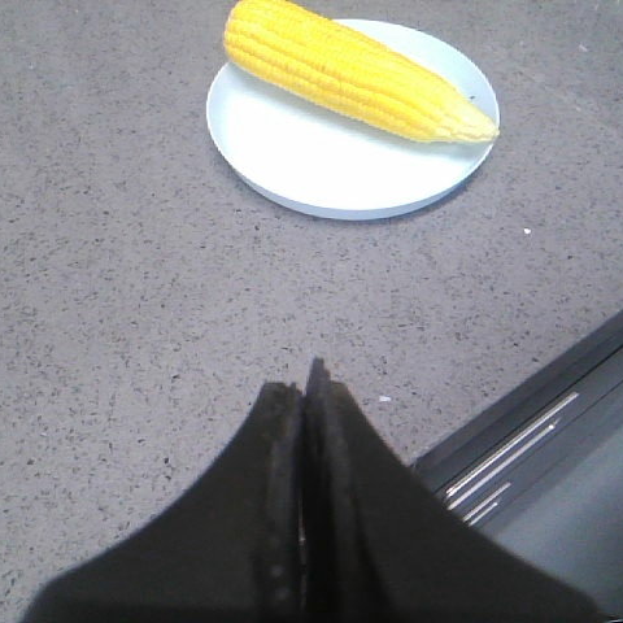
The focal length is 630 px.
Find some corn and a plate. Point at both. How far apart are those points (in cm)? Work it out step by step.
Corn: at (299, 51), depth ≈ 38.5 cm
Plate: at (316, 161), depth ≈ 39.5 cm
Gap in the image plane ≈ 6.5 cm
Depth gap = 39.5 - 38.5 = 1.0 cm
Distance = √(gap in the image plane² + depth gap²) = √(6.5² + 1.0²) = 6.6 cm
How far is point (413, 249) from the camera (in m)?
0.36
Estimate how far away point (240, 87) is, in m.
0.42
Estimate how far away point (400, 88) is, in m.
0.37
